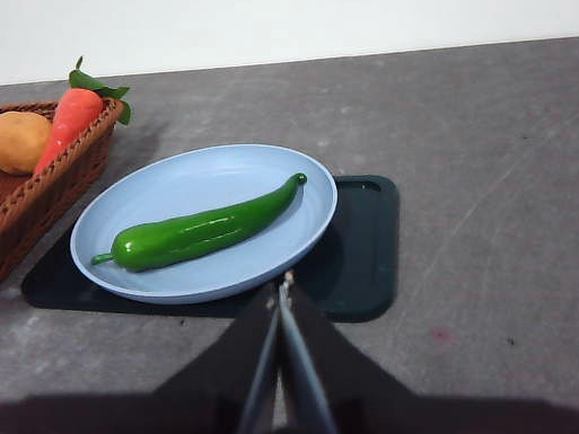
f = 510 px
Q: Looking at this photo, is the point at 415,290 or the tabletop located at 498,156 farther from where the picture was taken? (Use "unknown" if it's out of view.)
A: The tabletop located at 498,156.
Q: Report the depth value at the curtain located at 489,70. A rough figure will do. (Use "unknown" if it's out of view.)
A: unknown
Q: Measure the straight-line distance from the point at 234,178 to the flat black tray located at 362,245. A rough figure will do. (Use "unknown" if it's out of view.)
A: About 14 cm.
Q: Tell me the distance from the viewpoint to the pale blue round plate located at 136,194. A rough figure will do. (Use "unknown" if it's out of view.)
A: About 43 cm.
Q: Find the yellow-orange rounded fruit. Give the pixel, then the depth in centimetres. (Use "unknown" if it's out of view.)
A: 15,141, 47 cm
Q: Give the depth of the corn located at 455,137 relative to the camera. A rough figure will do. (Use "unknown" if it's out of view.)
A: unknown
